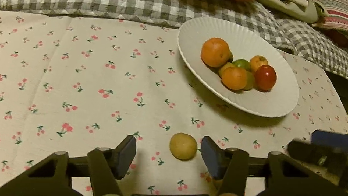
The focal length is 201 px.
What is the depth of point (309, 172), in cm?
6.8
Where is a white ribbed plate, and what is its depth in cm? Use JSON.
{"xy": [274, 100], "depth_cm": 26.3}
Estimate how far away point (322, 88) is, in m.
0.375
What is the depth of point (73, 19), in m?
0.299
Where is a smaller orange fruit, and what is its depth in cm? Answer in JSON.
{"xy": [234, 77], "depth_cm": 25.2}
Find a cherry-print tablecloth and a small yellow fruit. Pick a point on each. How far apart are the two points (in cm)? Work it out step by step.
Cherry-print tablecloth: pixel (64, 87), depth: about 21.8 cm
Small yellow fruit: pixel (183, 146), depth: about 19.0 cm
Offset across the image: about 15.2 cm
Depth offset = 21.8 - 19.0 = 2.8 cm
Distance = sqrt(offset across the image^2 + depth offset^2) = sqrt(15.2^2 + 2.8^2) = 15.5 cm
